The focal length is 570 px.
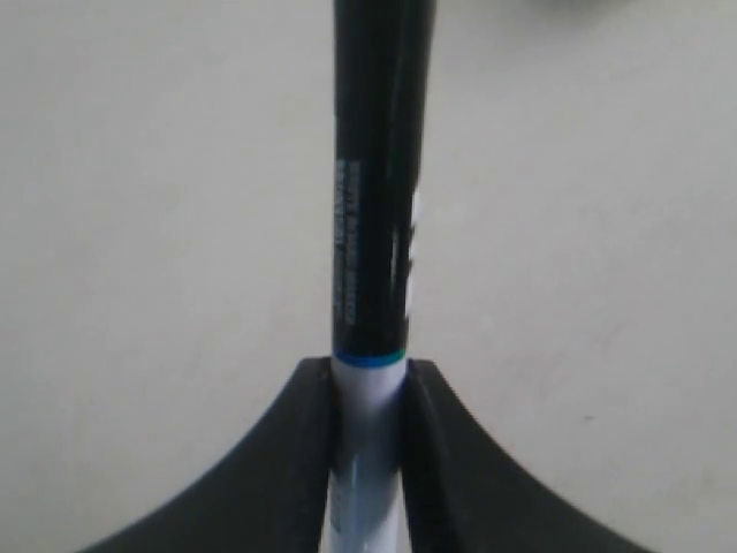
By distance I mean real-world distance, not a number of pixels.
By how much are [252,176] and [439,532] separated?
0.21 m

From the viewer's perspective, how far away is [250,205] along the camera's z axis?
255 mm

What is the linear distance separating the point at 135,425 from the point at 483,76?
217mm

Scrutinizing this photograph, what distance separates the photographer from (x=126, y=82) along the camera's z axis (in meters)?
0.27

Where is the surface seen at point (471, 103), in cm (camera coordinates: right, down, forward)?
(4.6, -6.4, 24.7)

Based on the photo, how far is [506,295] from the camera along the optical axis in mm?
239

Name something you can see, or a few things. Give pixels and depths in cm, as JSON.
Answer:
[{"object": "marker", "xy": [375, 174], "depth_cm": 8.5}]

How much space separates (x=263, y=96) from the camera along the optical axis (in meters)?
0.26

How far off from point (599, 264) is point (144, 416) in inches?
8.15

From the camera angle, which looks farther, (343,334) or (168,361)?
(168,361)

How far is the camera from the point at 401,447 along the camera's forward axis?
0.349ft

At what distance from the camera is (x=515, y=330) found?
23.8 cm

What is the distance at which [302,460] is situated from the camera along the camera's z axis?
7.8 cm

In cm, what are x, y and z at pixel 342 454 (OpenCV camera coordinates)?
(-0.4, 3.7, 10.3)

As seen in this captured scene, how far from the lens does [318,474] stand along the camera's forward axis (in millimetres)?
89

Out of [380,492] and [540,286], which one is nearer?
[380,492]

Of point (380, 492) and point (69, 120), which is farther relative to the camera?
point (69, 120)

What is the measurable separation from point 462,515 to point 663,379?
0.651ft
